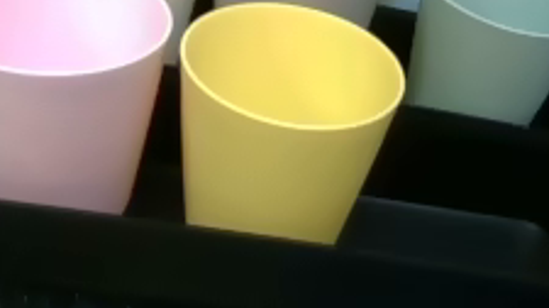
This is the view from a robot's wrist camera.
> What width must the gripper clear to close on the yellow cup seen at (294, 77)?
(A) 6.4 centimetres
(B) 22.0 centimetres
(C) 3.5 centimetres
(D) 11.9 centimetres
A
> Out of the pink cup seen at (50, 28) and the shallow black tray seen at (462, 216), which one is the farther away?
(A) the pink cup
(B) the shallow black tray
B
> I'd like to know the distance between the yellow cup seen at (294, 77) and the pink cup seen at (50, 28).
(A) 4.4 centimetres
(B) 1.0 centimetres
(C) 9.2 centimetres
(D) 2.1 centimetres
C
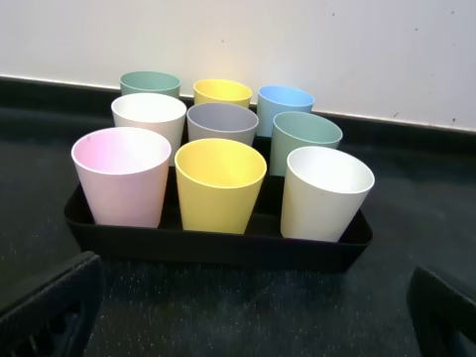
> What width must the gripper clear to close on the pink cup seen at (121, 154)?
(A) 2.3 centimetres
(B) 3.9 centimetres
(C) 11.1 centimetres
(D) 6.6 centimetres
D
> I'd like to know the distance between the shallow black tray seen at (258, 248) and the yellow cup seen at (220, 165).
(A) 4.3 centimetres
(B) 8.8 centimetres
B
